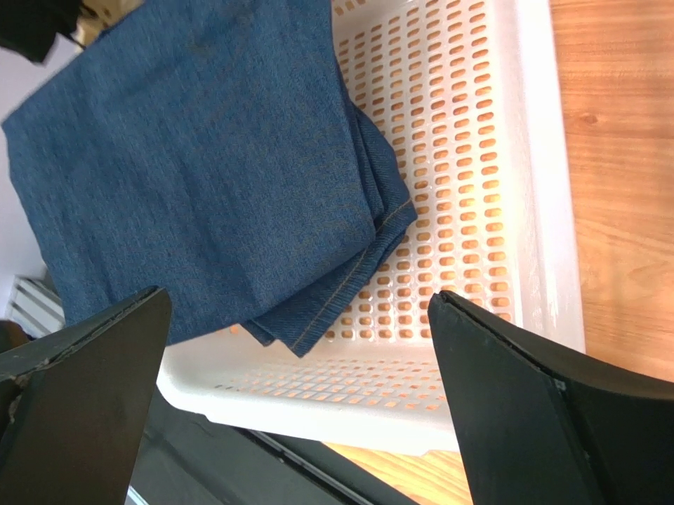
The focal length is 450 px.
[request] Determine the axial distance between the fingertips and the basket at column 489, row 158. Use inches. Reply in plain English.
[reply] The basket at column 489, row 158 is 6.0 inches ahead.
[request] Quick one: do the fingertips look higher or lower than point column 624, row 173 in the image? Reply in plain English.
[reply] In the image, the fingertips appear lower than point column 624, row 173.
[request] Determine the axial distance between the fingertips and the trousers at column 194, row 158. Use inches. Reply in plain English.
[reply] The trousers at column 194, row 158 is 6.4 inches ahead.
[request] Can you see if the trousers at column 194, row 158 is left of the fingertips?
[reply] Yes
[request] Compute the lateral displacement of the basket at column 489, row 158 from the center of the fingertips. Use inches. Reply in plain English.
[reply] It comes to 4.9 inches to the right.
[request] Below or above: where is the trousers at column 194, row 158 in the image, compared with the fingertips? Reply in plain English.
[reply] In the image, the trousers at column 194, row 158 is above the fingertips.
